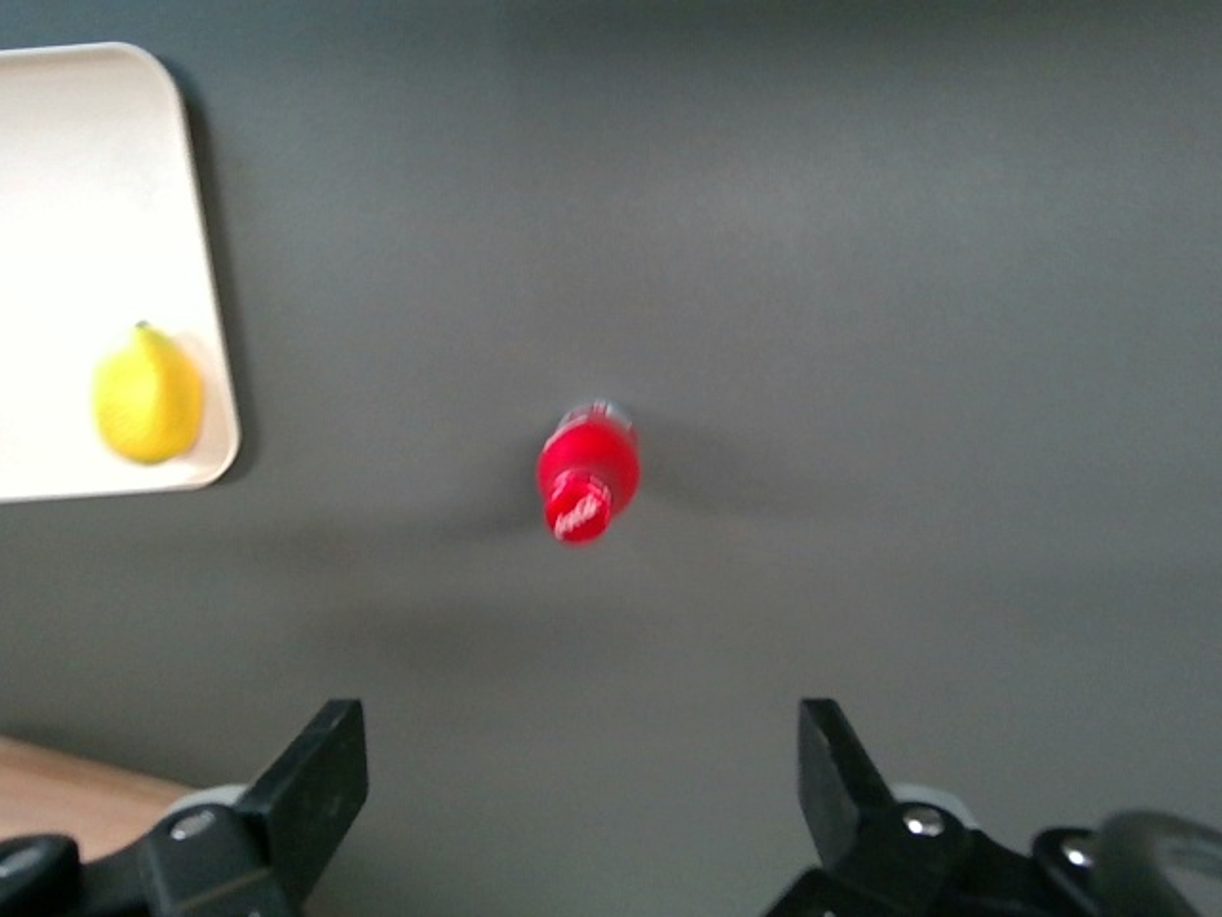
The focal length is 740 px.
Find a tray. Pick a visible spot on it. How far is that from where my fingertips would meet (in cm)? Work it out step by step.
Where the fingertips would meet: pixel (573, 712), depth ≈ 15.5 cm
Tray: pixel (104, 243), depth ≈ 44.0 cm
Ahead = object depth - fingertip depth = 44.0 - 15.5 = 28.5 cm
Right of the fingertips ≈ -30.2 cm
Down from the fingertips ≈ -18.4 cm
Total distance = √(ahead² + right² + down²) = √(28.5² + (-30.2)² + (-18.4)²) = 45.4 cm
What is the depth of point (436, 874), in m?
0.519
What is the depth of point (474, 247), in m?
0.444
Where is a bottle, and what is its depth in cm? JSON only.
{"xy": [587, 472], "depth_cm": 34.4}
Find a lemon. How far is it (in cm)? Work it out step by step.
Pixel: (146, 386)
Opposite edges: (108, 444), (188, 360)
Size in the image = √((188 - 108)² + (444 - 360)²) = 116 px
Physical size ≈ 6.5 cm
Depth = focal length × physical size / size in the image = 740 × 6.5 / 116 = 41.5 cm
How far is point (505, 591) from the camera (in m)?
0.481
